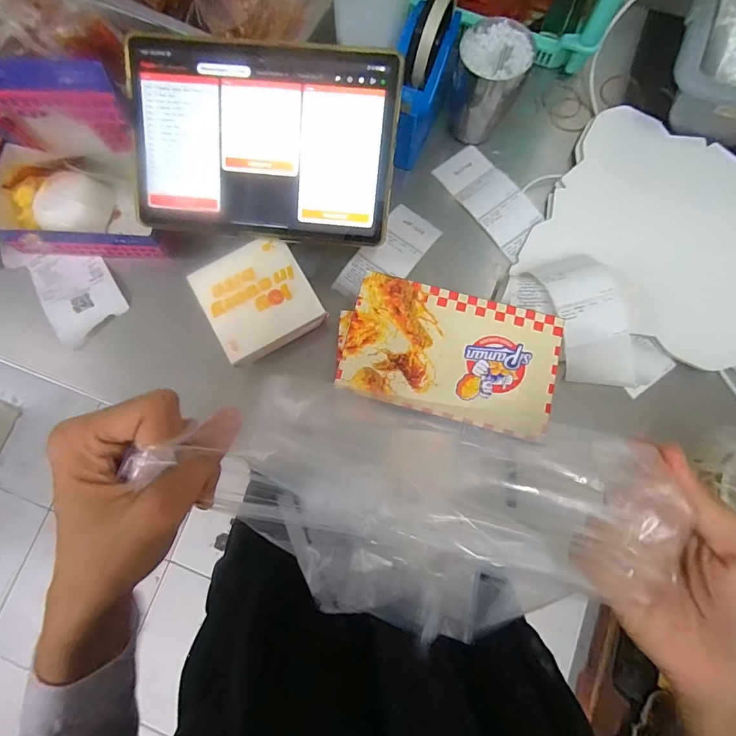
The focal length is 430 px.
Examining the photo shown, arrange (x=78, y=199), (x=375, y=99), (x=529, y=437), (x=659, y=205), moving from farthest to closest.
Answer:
1. (x=659, y=205)
2. (x=78, y=199)
3. (x=375, y=99)
4. (x=529, y=437)

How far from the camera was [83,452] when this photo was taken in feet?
0.603

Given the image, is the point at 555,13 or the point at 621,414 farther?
the point at 555,13

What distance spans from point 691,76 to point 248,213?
0.482 meters

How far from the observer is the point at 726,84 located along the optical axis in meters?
0.462

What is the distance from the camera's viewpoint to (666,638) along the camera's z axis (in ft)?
0.712

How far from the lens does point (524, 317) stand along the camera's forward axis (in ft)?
1.226

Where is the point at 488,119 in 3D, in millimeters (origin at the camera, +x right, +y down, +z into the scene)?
(134, -280, 494)

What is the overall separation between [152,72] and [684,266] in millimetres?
586

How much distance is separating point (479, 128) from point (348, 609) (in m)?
0.512

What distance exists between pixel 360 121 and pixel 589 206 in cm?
28.6

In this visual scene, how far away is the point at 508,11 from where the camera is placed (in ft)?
1.806

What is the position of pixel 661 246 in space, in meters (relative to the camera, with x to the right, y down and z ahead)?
(0.329, -0.136, 0.504)

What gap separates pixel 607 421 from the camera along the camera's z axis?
18.37 inches

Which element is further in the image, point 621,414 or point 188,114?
point 621,414

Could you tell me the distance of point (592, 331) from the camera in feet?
1.418

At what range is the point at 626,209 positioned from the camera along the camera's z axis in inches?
20.28

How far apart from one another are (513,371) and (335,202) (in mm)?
236

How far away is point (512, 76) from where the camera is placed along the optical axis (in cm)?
43.9

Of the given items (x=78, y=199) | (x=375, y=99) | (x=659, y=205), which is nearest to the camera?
(x=375, y=99)

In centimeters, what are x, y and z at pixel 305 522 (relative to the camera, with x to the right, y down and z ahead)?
(-3.3, 8.0, 21.8)

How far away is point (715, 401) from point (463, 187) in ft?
1.158
